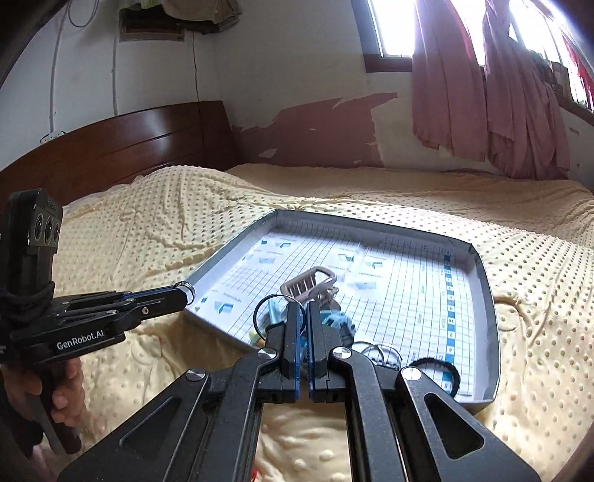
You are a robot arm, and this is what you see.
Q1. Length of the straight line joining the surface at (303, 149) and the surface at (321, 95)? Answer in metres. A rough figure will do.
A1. 0.32 m

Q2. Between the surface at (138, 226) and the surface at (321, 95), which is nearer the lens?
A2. the surface at (138, 226)

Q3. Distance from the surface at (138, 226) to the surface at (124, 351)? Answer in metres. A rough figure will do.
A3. 0.36 m

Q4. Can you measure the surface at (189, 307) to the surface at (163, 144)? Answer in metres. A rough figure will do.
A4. 0.95 m

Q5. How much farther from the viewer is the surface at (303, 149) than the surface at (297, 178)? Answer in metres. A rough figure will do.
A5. 0.17 m

